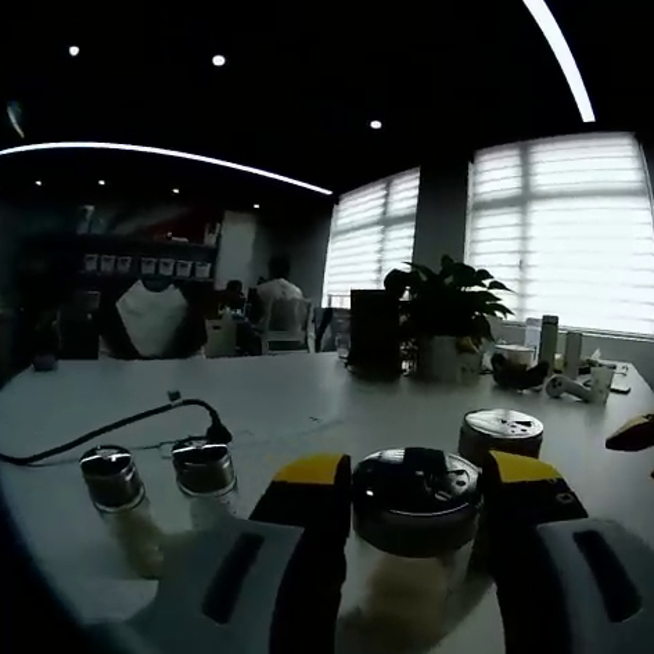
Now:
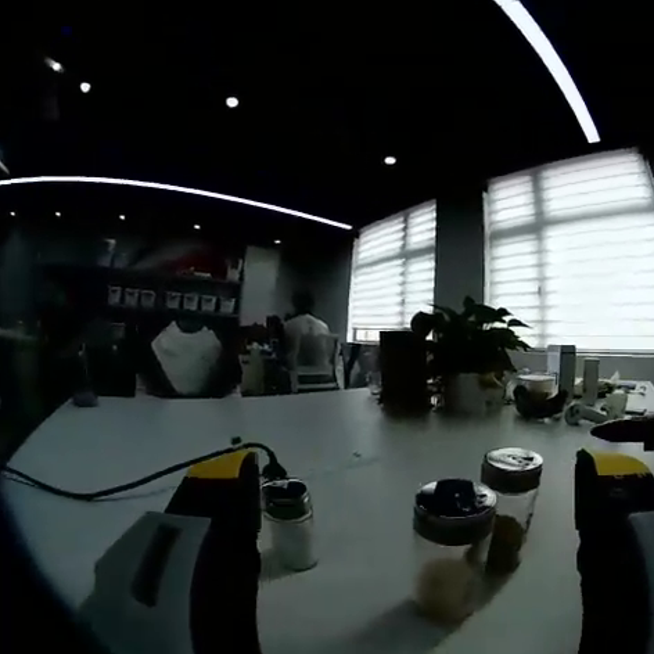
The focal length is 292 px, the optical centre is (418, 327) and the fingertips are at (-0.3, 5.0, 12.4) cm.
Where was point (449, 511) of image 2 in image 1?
[410, 502]
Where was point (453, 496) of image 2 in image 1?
[415, 475]
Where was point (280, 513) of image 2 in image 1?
[196, 483]
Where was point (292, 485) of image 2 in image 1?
[213, 449]
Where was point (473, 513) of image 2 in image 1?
[444, 507]
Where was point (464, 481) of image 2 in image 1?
[433, 451]
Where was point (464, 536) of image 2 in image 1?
[430, 545]
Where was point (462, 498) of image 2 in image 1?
[428, 477]
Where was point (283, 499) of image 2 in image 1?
[197, 464]
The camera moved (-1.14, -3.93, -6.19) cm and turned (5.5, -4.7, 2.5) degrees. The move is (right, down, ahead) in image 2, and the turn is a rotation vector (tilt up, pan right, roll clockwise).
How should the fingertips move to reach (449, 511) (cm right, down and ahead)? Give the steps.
In image 1: (410, 502)
Lens distortion: too large to triangulate
Depth by eye ≈ 14.7 cm
Right of the camera ≈ 1.8 cm
Down from the camera ≈ 10.9 cm
From the fingertips = (right, down, depth) - fingertips = (1.8, 10.9, 14.7) - (-0.3, 5.0, 12.4) = (2.1, 5.9, 2.3) cm
If I closed now, would that point be between the fingertips? no
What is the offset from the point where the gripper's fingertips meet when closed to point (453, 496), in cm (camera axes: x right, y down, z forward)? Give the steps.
In image 1: (415, 475)
Lens distortion: too large to triangulate
Depth by eye ≈ 16.5 cm
Right of the camera ≈ 2.3 cm
Down from the camera ≈ 11.0 cm
From the fingertips = (right, down, depth) - fingertips = (2.3, 11.0, 16.5) - (-0.3, 5.0, 12.4) = (2.6, 6.0, 4.1) cm
If I closed now, would that point be between the fingertips? no
